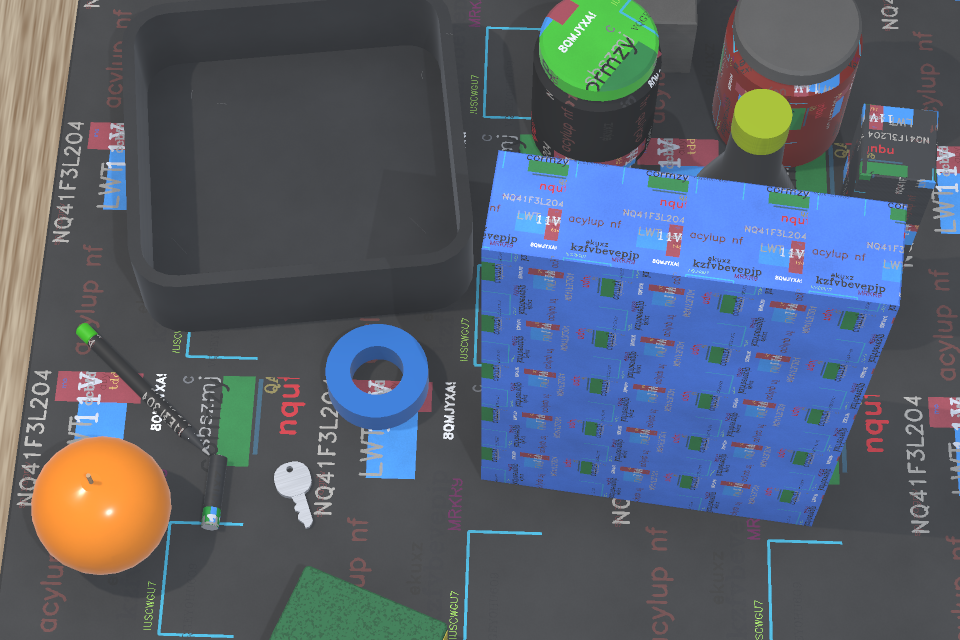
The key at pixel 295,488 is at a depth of 4 feet.
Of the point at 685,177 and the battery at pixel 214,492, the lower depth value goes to the point at 685,177.
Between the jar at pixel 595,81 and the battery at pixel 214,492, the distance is 1 foot.
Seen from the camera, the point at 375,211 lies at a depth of 4 feet.
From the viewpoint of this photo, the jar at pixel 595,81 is 4 feet away.
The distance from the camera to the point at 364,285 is 4 feet.
